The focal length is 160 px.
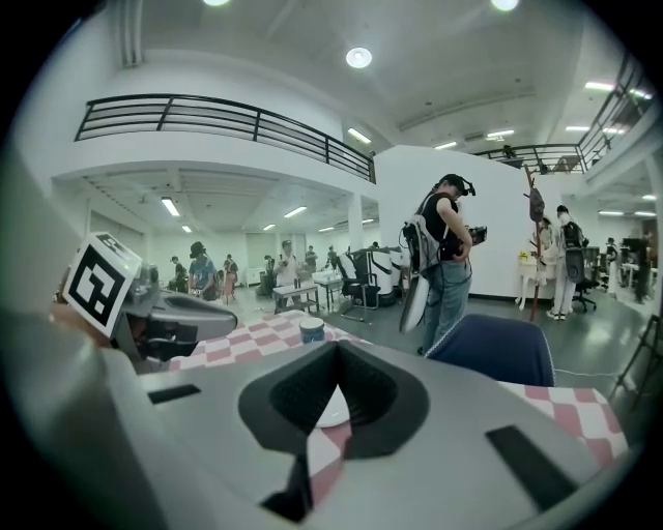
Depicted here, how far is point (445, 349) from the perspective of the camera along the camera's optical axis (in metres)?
0.415

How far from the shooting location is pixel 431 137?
3809 mm

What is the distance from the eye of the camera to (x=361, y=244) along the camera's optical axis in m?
3.444

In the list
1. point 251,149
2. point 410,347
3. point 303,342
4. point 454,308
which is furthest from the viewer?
point 251,149

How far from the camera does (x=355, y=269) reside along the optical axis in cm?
275.6

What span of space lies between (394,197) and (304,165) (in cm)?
216.9

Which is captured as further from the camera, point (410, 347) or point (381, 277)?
point (381, 277)

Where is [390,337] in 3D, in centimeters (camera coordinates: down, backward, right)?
(87.5, -170.8, 62.3)

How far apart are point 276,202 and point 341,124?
2.705 meters

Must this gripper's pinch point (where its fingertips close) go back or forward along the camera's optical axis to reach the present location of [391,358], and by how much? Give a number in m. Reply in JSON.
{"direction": "back", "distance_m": 0.032}

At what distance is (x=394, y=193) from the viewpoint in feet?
11.221

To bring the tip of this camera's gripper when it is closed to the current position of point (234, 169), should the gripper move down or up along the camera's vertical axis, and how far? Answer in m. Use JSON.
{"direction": "up", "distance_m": 1.474}

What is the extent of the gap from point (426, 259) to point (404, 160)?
11.128 feet

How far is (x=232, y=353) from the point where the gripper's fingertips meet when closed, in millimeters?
513

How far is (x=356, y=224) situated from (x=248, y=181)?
2451mm

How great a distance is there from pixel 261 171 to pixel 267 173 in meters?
0.122

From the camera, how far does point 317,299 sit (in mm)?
2844

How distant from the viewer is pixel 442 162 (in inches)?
98.78

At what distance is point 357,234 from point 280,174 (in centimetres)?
198.2

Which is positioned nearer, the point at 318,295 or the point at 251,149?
the point at 251,149

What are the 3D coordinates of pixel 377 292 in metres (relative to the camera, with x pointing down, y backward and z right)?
(0.452, -2.457, 0.646)

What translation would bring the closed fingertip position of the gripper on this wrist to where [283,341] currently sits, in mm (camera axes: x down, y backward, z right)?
(220, -401, -185)

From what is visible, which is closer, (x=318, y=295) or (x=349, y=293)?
(x=349, y=293)

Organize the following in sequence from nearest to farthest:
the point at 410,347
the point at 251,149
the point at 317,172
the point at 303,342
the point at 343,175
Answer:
the point at 303,342 → the point at 410,347 → the point at 251,149 → the point at 317,172 → the point at 343,175

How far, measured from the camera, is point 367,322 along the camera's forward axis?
2.179 metres

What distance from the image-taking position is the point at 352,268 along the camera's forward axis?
8.320ft

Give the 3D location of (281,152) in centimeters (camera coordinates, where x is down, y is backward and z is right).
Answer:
(-181.8, -214.5, -91.3)
